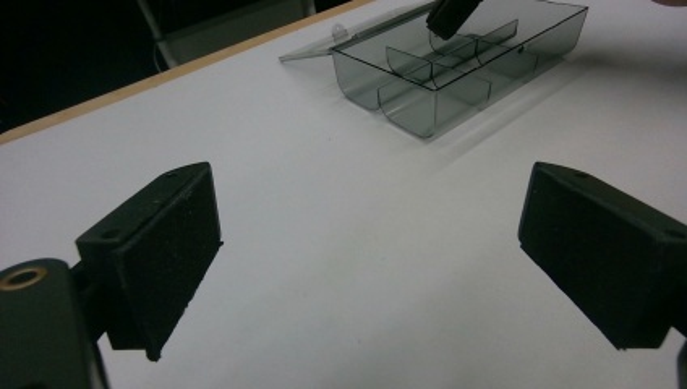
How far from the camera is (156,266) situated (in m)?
0.07

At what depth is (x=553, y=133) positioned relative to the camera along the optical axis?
253 millimetres

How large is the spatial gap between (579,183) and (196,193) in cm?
8.9

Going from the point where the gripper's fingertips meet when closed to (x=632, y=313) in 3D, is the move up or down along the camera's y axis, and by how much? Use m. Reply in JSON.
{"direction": "down", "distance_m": 0.021}

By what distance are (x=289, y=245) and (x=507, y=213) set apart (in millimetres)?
133

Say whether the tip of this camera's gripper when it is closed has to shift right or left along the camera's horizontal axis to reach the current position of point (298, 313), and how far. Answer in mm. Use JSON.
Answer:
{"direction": "left", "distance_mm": 33}

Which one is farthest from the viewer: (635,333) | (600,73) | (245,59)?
(245,59)

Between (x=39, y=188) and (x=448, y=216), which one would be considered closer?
(x=448, y=216)

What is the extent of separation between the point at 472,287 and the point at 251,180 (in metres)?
0.17

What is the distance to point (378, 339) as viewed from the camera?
16.6 centimetres

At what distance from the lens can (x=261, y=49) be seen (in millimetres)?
476

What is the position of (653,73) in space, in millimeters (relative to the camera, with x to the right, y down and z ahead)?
(255, -100, 288)

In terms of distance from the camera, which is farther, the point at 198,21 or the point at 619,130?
the point at 198,21

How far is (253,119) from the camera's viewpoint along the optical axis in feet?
1.12

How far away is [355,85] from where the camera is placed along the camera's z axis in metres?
0.31

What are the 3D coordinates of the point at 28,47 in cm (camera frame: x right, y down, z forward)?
(-133.9, -62.4, 148.5)

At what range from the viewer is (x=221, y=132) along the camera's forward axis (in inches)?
13.04

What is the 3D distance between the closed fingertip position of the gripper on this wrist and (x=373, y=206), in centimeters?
11.8

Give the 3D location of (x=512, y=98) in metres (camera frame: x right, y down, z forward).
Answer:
(0.142, -0.082, 0.295)

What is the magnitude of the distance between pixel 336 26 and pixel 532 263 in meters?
0.39

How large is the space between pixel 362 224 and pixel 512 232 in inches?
3.42

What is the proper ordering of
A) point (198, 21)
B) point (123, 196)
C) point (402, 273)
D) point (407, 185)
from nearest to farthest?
point (402, 273), point (407, 185), point (123, 196), point (198, 21)

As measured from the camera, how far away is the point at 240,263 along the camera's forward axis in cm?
21.3

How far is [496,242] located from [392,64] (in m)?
0.22

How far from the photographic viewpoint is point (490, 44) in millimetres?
350

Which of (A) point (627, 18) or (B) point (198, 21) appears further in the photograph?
(B) point (198, 21)

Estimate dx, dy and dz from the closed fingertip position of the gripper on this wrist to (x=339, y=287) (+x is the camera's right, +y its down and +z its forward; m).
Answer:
(-0.012, 0.048, 0.078)
